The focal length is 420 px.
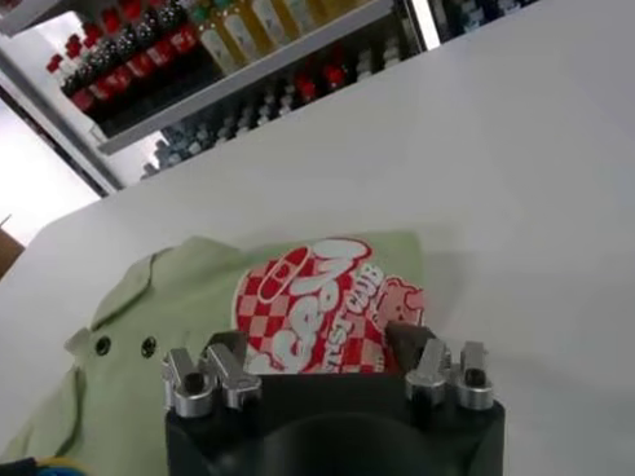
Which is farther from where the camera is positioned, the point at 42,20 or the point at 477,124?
the point at 42,20

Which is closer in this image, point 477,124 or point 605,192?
point 605,192

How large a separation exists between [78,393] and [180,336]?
0.343ft

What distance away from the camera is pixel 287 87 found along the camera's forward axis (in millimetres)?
1197

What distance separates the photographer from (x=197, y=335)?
323mm

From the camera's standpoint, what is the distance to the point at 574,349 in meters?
0.192

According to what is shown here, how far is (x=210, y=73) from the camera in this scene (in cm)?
106.4

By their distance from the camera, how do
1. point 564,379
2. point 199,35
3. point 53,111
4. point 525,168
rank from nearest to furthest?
point 564,379
point 525,168
point 199,35
point 53,111

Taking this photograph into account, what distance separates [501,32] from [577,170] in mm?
217

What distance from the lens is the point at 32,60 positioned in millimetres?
1784

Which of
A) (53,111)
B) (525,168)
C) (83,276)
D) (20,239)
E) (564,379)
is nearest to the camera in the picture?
(564,379)

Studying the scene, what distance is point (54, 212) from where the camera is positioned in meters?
2.414

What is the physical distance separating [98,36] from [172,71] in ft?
0.682

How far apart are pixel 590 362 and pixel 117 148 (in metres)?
1.289

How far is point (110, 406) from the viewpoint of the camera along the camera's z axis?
313 millimetres

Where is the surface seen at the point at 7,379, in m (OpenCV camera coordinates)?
(-0.314, 0.143, 0.417)

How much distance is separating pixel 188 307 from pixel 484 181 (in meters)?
0.250

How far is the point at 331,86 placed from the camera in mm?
1053

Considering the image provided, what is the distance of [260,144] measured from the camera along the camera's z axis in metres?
0.506

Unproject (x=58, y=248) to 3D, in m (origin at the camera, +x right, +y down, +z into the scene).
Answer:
(-0.370, 0.016, 0.594)

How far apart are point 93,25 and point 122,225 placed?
3.226 feet

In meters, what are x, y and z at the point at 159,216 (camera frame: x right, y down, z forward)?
(-0.190, -0.025, 0.503)

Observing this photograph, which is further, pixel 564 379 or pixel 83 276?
pixel 83 276
